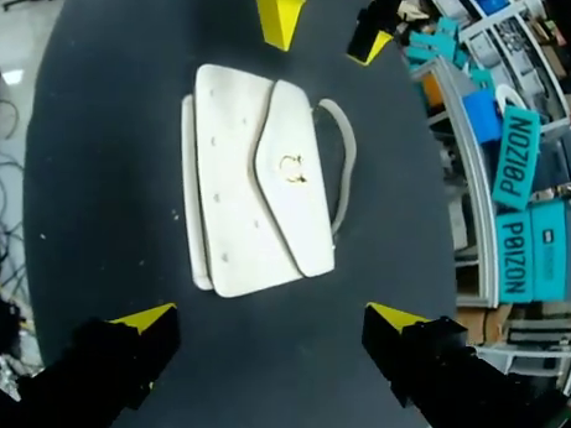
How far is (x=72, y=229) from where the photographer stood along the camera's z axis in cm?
17.7

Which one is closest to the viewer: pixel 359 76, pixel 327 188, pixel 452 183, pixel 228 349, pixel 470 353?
pixel 470 353

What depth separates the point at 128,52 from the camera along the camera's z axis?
21.8cm

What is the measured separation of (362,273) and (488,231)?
77.9cm

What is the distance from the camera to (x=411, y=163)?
442 millimetres

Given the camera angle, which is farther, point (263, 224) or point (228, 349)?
point (228, 349)

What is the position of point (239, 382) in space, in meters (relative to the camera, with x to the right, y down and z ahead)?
(-0.046, 0.179, 0.234)

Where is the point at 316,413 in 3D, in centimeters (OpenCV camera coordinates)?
(4.5, 26.5, 27.3)

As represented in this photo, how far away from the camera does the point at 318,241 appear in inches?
9.58

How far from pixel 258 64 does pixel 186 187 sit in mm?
191

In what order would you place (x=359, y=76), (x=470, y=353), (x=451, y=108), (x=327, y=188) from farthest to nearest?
1. (x=451, y=108)
2. (x=359, y=76)
3. (x=327, y=188)
4. (x=470, y=353)

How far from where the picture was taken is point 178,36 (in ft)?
0.824

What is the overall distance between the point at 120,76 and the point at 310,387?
424 millimetres

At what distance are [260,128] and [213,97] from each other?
0.050 metres

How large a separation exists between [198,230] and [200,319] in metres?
0.086

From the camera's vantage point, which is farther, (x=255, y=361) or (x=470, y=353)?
(x=255, y=361)

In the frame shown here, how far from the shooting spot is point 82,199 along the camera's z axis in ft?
0.607

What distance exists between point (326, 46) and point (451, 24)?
2.444 m

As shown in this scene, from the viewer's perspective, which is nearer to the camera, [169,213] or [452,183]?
[169,213]

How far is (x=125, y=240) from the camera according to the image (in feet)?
0.665

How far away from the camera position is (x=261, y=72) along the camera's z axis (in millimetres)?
303

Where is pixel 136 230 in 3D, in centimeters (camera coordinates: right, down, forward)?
(-13.3, 1.5, 20.9)

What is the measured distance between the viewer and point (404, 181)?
1.374ft
